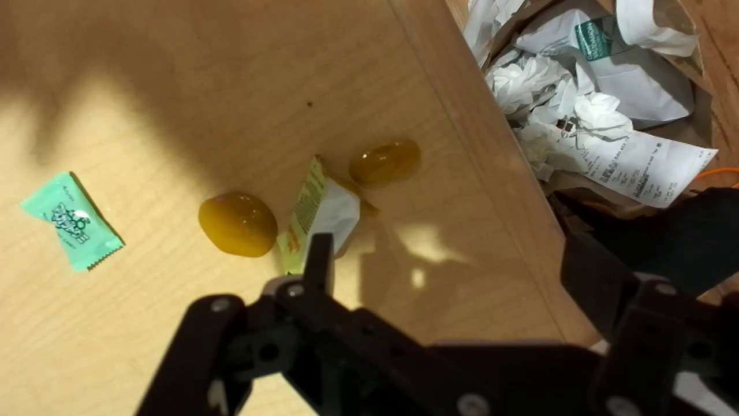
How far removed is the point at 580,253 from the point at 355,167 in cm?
12.0

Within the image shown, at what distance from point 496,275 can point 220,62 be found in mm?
190

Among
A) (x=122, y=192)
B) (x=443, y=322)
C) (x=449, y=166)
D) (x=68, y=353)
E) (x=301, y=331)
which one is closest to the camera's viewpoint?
(x=301, y=331)

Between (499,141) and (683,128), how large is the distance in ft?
1.462

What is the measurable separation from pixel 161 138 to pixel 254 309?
178mm

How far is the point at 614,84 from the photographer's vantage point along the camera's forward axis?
0.505 meters

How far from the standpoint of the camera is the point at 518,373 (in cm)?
8.8

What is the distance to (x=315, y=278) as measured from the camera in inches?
4.93

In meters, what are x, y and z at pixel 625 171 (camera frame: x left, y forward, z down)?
(-0.330, 0.553, -0.048)

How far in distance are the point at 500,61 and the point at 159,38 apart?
0.432 metres

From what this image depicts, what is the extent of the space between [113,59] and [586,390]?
281mm

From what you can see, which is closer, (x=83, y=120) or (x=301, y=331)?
(x=301, y=331)

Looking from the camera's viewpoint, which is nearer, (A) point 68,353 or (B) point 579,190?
(A) point 68,353

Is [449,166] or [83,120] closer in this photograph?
[449,166]

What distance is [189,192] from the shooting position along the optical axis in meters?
0.254

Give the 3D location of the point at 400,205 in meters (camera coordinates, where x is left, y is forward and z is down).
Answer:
(-0.015, 0.229, -0.002)

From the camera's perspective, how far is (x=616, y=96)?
519mm

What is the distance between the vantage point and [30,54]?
0.257 meters

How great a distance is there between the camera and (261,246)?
0.246 m

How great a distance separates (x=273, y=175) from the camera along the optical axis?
0.790 ft

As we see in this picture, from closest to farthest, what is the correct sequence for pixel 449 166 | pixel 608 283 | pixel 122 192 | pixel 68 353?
pixel 608 283, pixel 449 166, pixel 122 192, pixel 68 353

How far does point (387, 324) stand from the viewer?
0.094 m

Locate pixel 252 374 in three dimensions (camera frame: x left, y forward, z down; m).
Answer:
(0.032, 0.113, 0.044)
